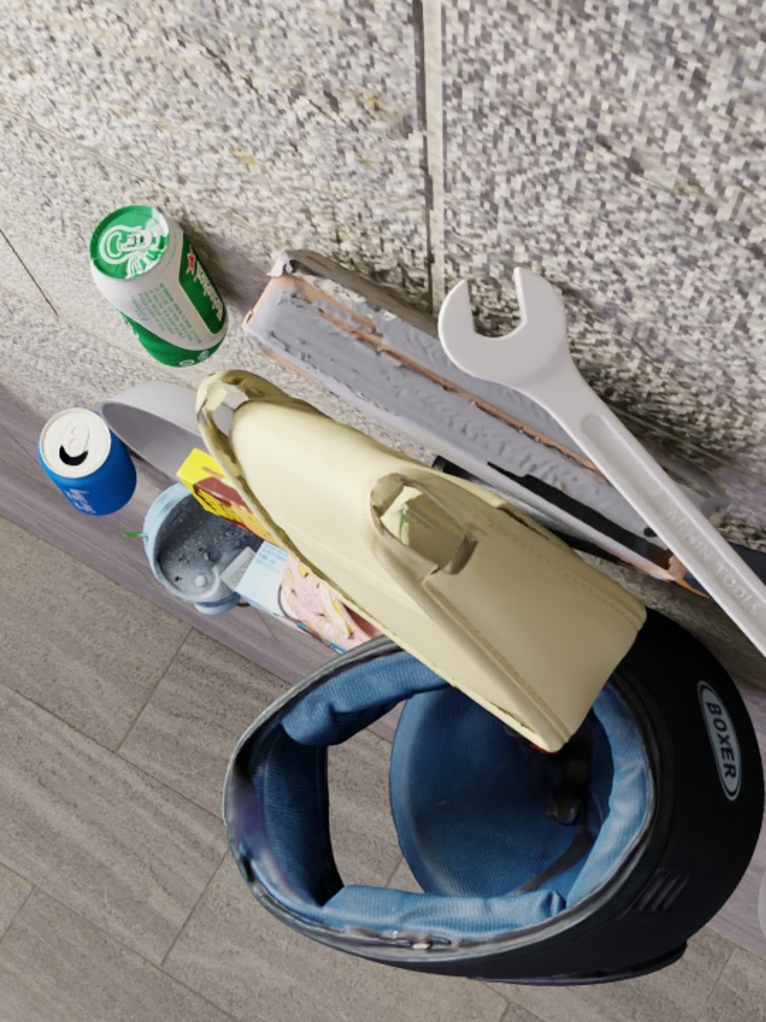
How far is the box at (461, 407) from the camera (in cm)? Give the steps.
Opposite edges: (249, 309), (682, 570)
Physical size ~ 22.0 cm
Size in pixels = sqrt((682 - 249)**2 + (570 - 309)**2) = 506 px
Focal length ~ 1300 px
Depth = focal length * physical size / size in pixels = 1300 * 22.0 / 506 = 56.5 cm
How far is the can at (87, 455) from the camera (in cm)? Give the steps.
Opposite edges: (52, 416), (124, 506)
Physical size ~ 11.6 cm
Size in pixels = sqrt((124 - 52)**2 + (506 - 416)**2) = 115 px
Depth = focal length * physical size / size in pixels = 1300 * 11.6 / 115 = 131.1 cm
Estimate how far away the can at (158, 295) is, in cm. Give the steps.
Opposite edges: (107, 215), (212, 354)
Physical size ~ 9.4 cm
Size in pixels = sqrt((212 - 107)**2 + (354 - 215)**2) = 174 px
Depth = focal length * physical size / size in pixels = 1300 * 9.4 / 174 = 70.2 cm
